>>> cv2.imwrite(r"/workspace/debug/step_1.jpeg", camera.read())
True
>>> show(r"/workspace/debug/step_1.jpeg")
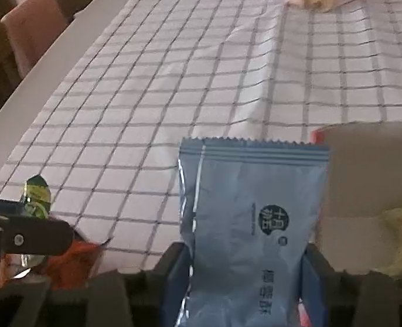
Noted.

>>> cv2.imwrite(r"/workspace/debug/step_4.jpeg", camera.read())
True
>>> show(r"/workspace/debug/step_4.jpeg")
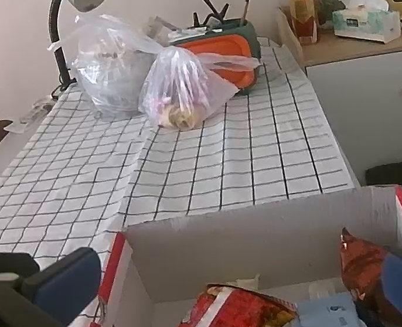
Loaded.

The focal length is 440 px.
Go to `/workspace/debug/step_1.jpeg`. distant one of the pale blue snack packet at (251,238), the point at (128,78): point at (128,78)
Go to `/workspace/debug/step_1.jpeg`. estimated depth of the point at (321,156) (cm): 14.1
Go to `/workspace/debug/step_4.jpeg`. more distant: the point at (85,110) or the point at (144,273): point at (85,110)
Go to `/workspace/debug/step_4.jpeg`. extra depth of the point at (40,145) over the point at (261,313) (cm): 63.7
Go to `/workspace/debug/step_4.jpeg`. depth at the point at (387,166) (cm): 111.2
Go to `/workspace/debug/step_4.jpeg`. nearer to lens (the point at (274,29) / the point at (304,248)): point at (304,248)
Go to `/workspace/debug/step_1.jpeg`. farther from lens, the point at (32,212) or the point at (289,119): point at (289,119)
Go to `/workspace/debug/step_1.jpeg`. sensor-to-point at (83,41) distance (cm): 81.5
